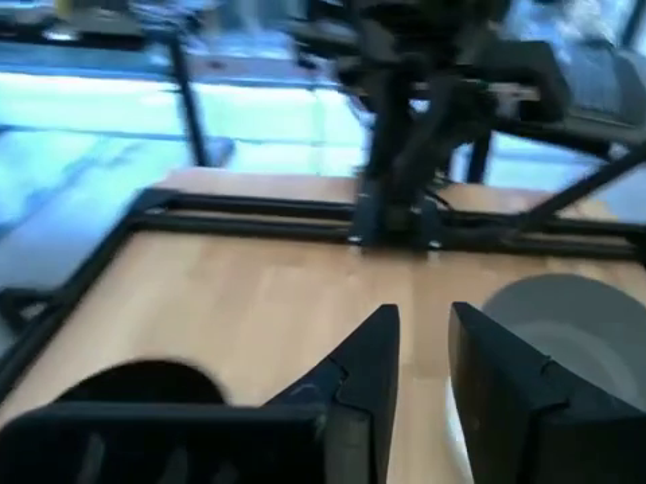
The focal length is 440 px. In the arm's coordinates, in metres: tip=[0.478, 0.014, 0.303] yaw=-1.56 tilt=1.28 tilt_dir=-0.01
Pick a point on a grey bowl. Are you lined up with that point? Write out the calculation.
Grey bowl: at (567, 313)
Going straight down, the gripper lands: below the picture
Gap right in the picture ≈ 0.148 m
Gap up in the picture ≈ 0.176 m
Picture right, in the arm's axes = (cos(yaw), sin(yaw)) = (cos(-1.56), sin(-1.56)) = (0.011, -1.000)
Picture up, in the arm's axes = (-sin(yaw), cos(yaw)) = (1.000, 0.011)
Move = gap right × picture right + gap up × picture up = 0.148 × (0.011, -1.000) + 0.176 × (1.000, 0.011) = (0.178, -0.146) m
Target = tip + move = (0.478, 0.014) + (0.178, -0.146) = (0.656, -0.132) m
Distance to move = √(0.178² + (-0.146)²) = 0.230 m
Lined up (within 0.02 m)? 0.230 ≥ 0.02, so no
